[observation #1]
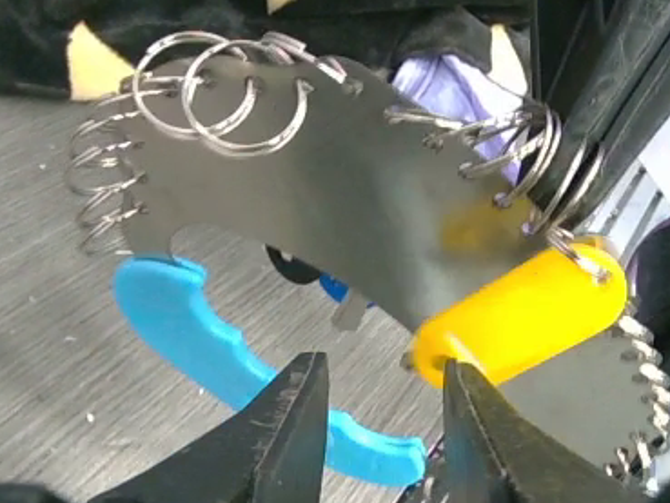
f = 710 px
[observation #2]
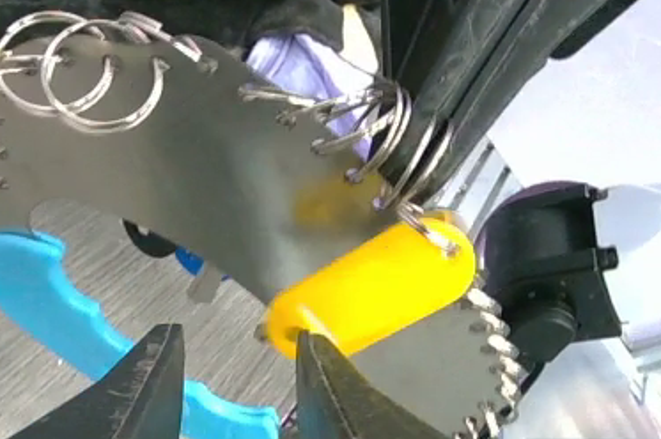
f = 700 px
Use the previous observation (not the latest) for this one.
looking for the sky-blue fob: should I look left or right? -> left
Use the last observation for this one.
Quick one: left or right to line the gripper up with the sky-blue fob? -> left
